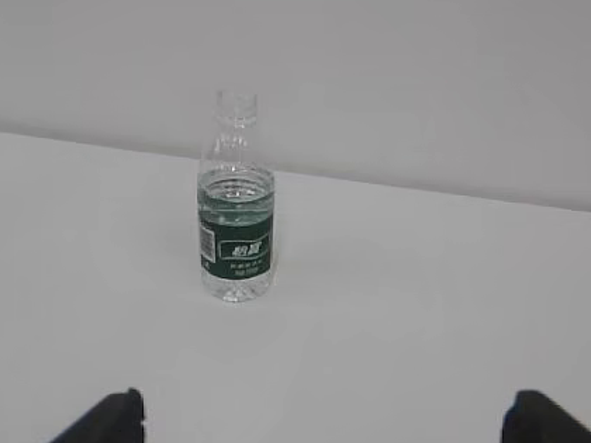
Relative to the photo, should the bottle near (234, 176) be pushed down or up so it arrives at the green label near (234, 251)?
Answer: down
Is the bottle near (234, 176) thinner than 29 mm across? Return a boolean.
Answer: false
